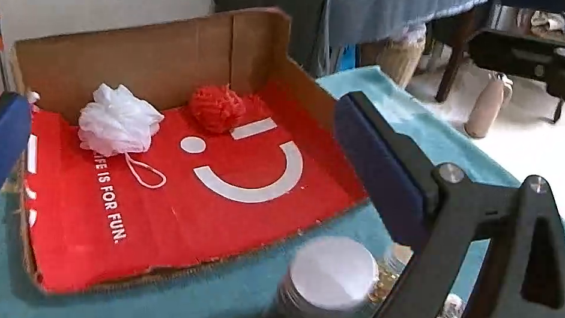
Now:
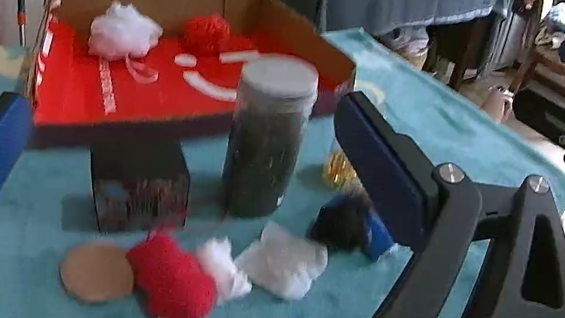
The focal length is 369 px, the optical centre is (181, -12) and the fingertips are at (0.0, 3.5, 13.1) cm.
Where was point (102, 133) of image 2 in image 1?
[115, 284]
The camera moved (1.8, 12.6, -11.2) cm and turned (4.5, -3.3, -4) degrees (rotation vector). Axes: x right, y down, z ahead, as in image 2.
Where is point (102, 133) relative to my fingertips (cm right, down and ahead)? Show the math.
In image 1: (115, 284)
Lens distortion: too large to triangulate
Depth ≈ 32.4 cm
Right of the camera ≈ -7.5 cm
Down from the camera ≈ 13.7 cm
From the fingertips = (right, down, depth) − fingertips = (-7.5, 13.7, 32.4) − (0.0, 3.5, 13.1) = (-7.5, 10.2, 19.3) cm
If I closed now, would that point be between the fingertips? no
